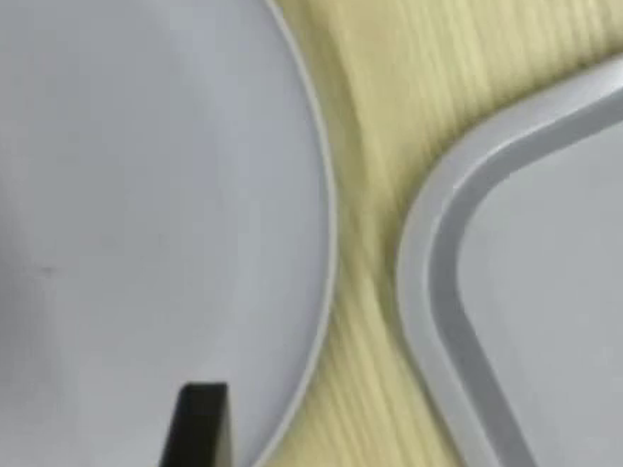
Seen from the camera, the spot at (463, 109) lies at a depth of 0.32 metres.
The Euclidean distance from the spot at (463, 109) to the spot at (210, 96) measures 0.08 metres.
The range from the camera to the spot at (439, 194) is 0.31 metres.
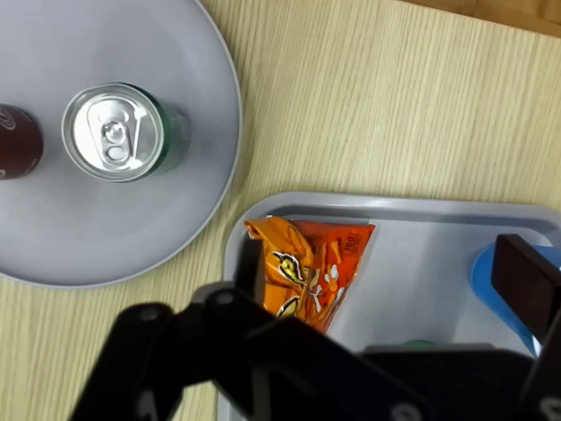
Seen from the camera, the spot at (284, 216) lies at a depth of 0.35 metres.
The Euclidean distance from the spot at (284, 216) to the spot at (443, 292) measures 0.15 metres.
The range from the camera to the spot at (498, 146) is 0.35 metres.
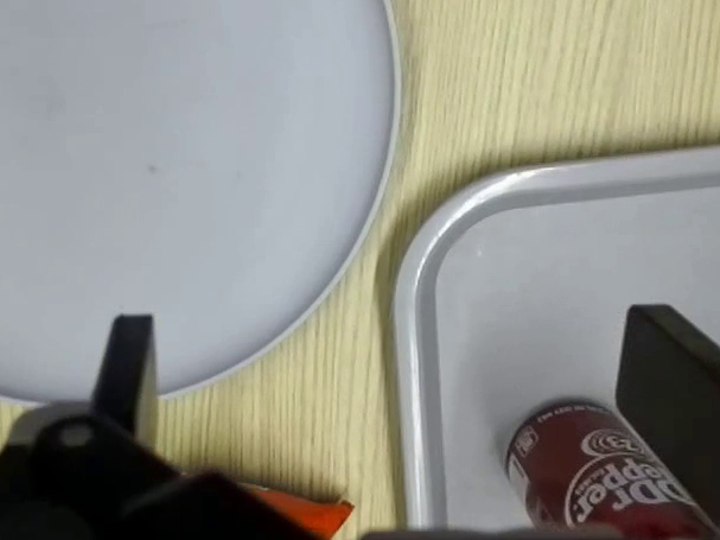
Seen from the camera, the spot at (536, 285) lies at a depth of 0.39 metres.
The Euclidean distance from the spot at (521, 316) to the spot at (421, 418) measures 0.06 metres.
The range from the camera to the spot at (16, 107) is 0.34 metres.
